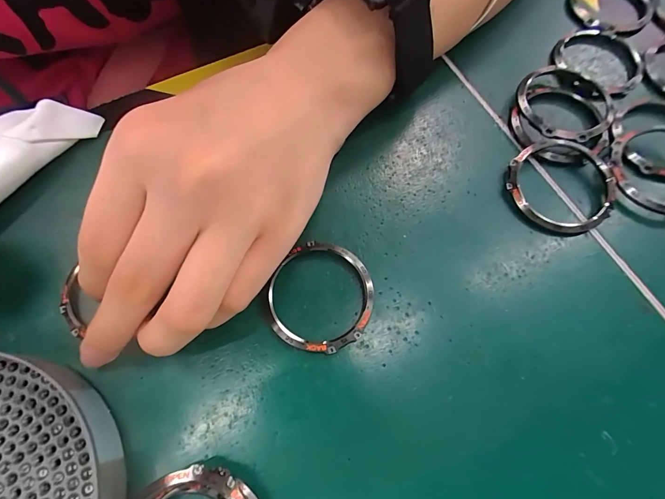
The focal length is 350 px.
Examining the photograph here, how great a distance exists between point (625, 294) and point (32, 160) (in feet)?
0.91

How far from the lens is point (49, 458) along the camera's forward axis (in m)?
0.12

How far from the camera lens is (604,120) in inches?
7.09

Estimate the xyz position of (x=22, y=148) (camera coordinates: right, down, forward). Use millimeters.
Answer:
(-145, -47, 161)

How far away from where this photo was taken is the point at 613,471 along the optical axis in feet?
0.43

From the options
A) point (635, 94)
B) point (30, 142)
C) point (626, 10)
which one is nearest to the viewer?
point (30, 142)

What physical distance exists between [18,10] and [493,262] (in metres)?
0.28

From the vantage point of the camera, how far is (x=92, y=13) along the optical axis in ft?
0.69

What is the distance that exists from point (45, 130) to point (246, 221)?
12.9 centimetres

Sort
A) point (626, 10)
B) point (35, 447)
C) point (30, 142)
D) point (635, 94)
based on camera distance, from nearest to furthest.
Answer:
point (35, 447), point (30, 142), point (635, 94), point (626, 10)

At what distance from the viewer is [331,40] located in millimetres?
150

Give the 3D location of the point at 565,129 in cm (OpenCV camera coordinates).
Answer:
(11.8, -6.1, 18.0)

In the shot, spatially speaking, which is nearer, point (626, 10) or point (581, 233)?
point (581, 233)

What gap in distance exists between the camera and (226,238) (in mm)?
115

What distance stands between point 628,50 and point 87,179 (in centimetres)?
30.8

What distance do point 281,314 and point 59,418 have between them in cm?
9.0

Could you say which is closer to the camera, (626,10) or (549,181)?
(549,181)

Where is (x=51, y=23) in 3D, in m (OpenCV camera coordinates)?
(-0.164, -0.132, 0.202)

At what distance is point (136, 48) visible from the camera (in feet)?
0.91

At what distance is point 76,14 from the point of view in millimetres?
207

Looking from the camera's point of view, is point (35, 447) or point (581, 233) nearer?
point (35, 447)

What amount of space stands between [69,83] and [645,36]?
378 millimetres

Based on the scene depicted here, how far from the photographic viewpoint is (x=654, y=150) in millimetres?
192
